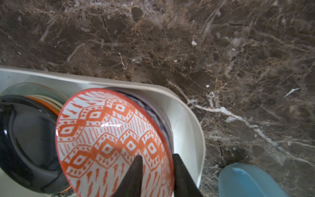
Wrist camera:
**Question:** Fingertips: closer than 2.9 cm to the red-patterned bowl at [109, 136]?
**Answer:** No

